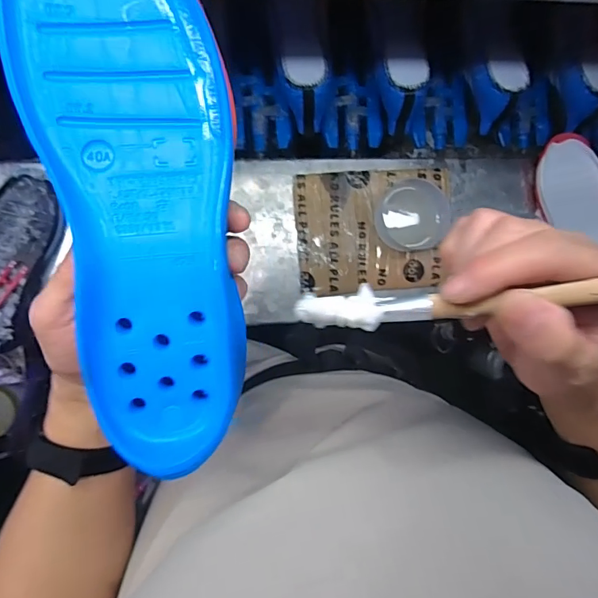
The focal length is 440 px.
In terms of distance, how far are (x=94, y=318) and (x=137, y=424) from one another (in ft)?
0.205

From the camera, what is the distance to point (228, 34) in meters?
0.650

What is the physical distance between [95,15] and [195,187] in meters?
0.092

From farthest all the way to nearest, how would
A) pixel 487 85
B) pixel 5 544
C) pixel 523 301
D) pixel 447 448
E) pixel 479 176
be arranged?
pixel 479 176, pixel 487 85, pixel 5 544, pixel 447 448, pixel 523 301

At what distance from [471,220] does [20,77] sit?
227mm

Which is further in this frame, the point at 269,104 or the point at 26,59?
the point at 269,104

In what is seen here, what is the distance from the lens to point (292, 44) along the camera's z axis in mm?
592

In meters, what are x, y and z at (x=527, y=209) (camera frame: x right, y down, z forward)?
(0.374, -0.148, 0.690)

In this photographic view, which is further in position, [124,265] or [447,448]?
[447,448]

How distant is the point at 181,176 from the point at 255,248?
1.352ft

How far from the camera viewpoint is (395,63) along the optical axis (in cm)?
59.6

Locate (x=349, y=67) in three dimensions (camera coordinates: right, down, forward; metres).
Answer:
(0.082, -0.362, 0.682)

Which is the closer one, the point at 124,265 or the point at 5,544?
the point at 124,265

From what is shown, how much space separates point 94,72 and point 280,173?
0.429 m

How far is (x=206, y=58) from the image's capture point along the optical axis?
233mm

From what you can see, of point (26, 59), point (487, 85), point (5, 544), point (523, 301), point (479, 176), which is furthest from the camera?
point (479, 176)

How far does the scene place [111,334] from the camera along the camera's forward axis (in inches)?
9.54

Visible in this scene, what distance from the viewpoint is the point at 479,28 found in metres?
0.602

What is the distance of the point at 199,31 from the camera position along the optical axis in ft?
0.754

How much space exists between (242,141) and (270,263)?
0.635 ft

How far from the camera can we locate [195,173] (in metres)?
0.242

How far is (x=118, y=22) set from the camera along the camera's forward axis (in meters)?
0.227

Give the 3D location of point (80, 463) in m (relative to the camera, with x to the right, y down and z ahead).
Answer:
(-0.149, 0.112, 0.314)
